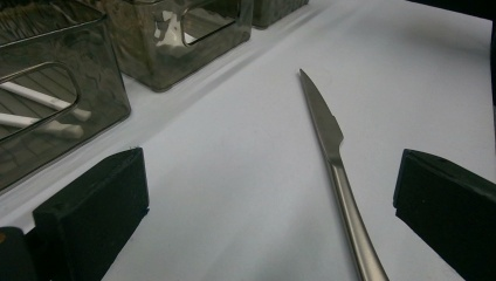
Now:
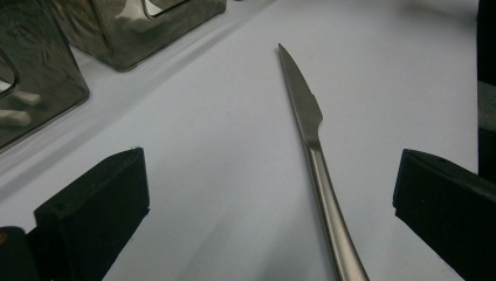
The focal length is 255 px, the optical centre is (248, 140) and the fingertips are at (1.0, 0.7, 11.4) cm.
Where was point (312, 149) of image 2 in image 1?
[334, 166]
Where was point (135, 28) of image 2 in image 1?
[173, 54]
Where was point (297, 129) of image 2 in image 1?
[320, 147]
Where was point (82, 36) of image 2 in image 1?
[126, 61]
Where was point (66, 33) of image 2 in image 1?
[117, 58]
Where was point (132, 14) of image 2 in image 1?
[172, 42]
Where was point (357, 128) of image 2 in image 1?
[376, 147]
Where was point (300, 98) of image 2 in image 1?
[321, 119]
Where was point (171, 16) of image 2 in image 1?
[203, 44]
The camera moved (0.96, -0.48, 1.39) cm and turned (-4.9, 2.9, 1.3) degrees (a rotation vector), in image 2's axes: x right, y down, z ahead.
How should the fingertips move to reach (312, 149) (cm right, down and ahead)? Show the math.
Match in image 1: (334, 166)
Lens distortion: small
Without the rotation = (334, 166) rotated by (4.9, -2.9, -1.3) degrees = (320, 142)
Parallax in x = 320 − 312 = 8 px, too small to triangulate
Estimated depth ≈ 16.8 cm
Right of the camera = (x − centre x) × depth ÷ focal length = (312 − 248) × 16.8 ÷ 255 = 4.2 cm
Down from the camera = (y − centre y) × depth ÷ focal length = (149 − 140) × 16.8 ÷ 255 = 0.6 cm
Offset = (right, down, depth) − fingertips = (4.2, 0.6, 16.8) − (1.0, 0.7, 11.4) = (3.2, -0.1, 5.4) cm
Between the fingers? no
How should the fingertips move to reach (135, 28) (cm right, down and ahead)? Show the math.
Match in image 1: (173, 54)
Lens distortion: small
Without the rotation = (173, 54) rotated by (4.9, -2.9, -1.3) degrees = (154, 29)
Parallax in x = 154 − 135 = 19 px
Pixels from centre = 154 − 248 = -94 px
Depth = (focal length × move right − pixels from centre × move ahead) ÷ parallax = (255 × 0.96 − (-94) × 1.39) ÷ 19 = (244.8 − (-130.66)) ÷ 19 = 375.46 ÷ 19 = 19.8 cm
Right of the camera ≈ -8.9 cm
Down from the camera ≈ -8.8 cm
Offset = (right, down, depth) − fingertips = (-8.9, -8.8, 19.8) − (1.0, 0.7, 11.4) = (-9.9, -9.5, 8.4) cm
Between the fingers? no
